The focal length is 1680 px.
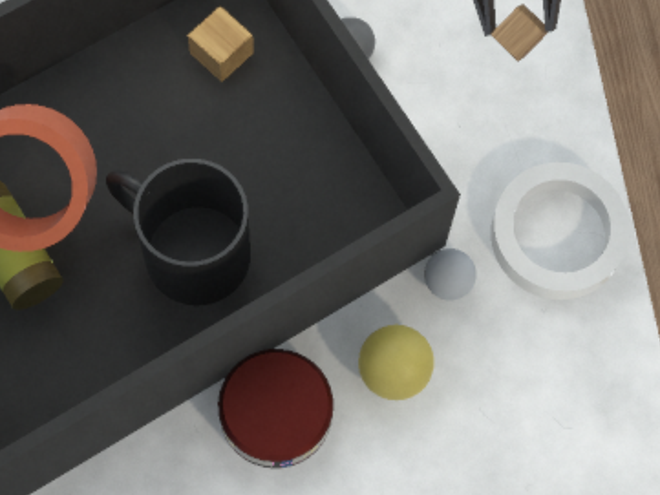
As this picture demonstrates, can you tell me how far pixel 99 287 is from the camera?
128.8 centimetres

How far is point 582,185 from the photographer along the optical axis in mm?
1302

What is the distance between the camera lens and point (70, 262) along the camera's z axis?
129.3cm

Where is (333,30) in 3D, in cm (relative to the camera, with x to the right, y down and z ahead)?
(0.3, -16.0, 123.1)

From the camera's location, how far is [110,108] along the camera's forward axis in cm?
133.3

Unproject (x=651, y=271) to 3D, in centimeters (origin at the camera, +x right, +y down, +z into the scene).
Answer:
(38.2, 2.8, 198.1)

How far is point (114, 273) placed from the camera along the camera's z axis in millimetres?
1291

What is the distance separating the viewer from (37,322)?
1.278m

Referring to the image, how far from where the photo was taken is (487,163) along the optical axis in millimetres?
1330

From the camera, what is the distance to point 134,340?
127.5 centimetres

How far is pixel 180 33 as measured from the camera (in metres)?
1.355
